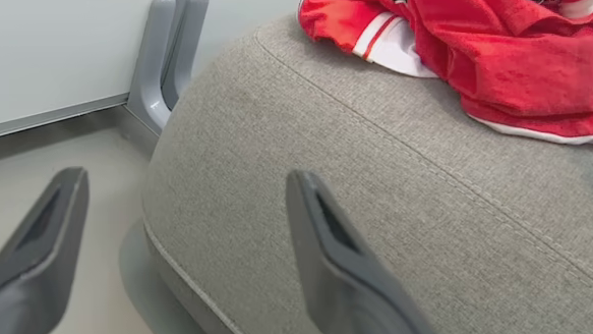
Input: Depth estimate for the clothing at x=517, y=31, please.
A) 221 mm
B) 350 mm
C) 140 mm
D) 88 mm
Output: B) 350 mm
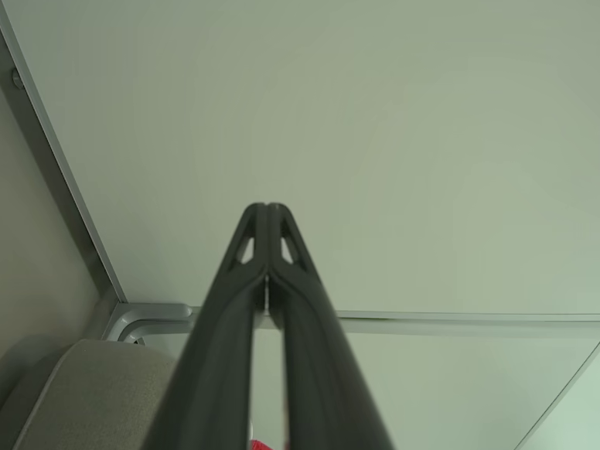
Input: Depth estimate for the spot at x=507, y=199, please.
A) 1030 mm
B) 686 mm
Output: B) 686 mm
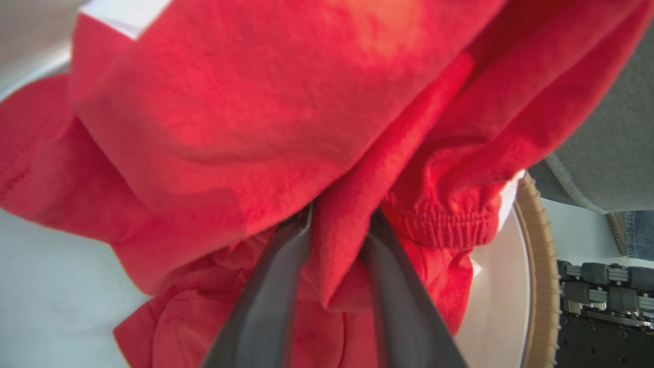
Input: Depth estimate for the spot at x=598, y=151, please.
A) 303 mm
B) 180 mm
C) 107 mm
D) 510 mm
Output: B) 180 mm
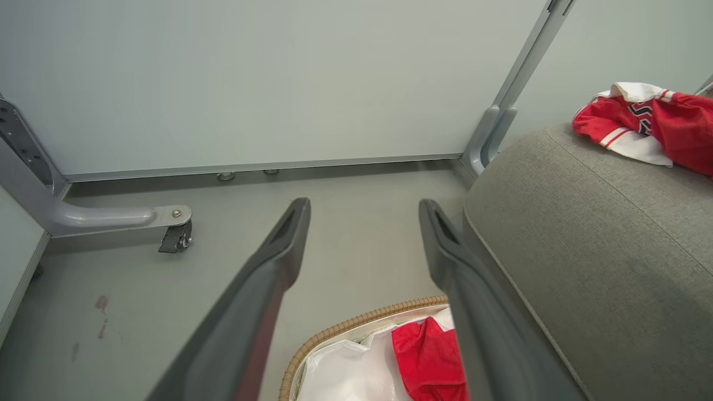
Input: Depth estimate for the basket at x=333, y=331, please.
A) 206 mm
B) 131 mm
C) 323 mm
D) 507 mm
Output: C) 323 mm
